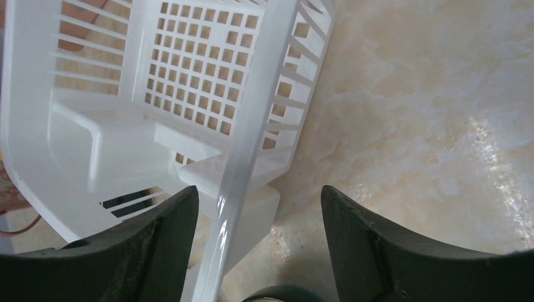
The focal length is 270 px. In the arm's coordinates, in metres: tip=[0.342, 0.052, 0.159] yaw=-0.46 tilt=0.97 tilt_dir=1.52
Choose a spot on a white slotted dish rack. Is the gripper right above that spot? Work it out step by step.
White slotted dish rack: pixel (160, 111)
Going straight down, the gripper lands at: (332, 172)
Offset right in the picture: about -0.231 m
Offset up in the picture: about 0.073 m
Picture right, in the arm's axes = (cos(yaw), sin(yaw)) = (cos(-0.46), sin(-0.46)) = (0.896, -0.444)
Picture up, in the arm's axes = (-sin(yaw), cos(yaw)) = (0.444, 0.896)
Move = offset right * picture right + offset up * picture up = -0.231 * (0.896, -0.444) + 0.073 * (0.444, 0.896) = (-0.175, 0.168) m
Target = tip + move = (0.342, 0.052) + (-0.175, 0.168) = (0.167, 0.220) m
Length of the move = sqrt((-0.175)^2 + 0.168^2) = 0.243 m
Lined up (within 0.02 m)? 0.243 >= 0.02, so no
